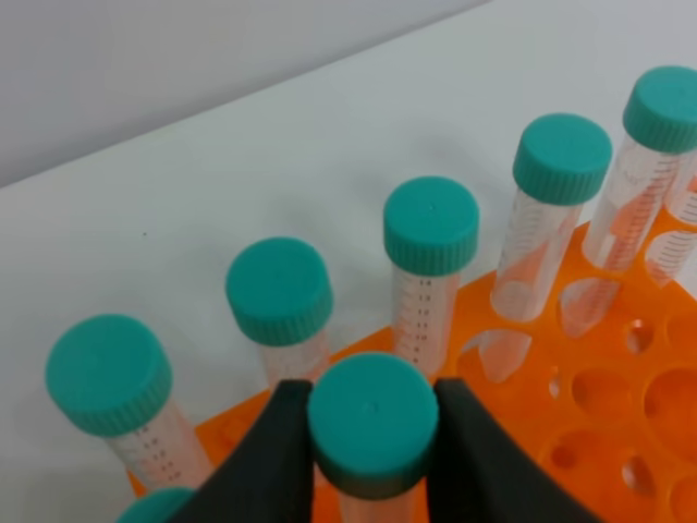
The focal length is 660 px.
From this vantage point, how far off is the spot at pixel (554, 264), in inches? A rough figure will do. 7 in
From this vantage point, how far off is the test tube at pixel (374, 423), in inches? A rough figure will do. 4 in
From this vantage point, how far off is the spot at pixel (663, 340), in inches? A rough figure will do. 8 in
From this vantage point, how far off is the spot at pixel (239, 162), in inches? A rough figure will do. 12 in
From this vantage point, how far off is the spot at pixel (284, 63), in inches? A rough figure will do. 14 in
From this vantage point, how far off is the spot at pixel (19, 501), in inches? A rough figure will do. 9 in
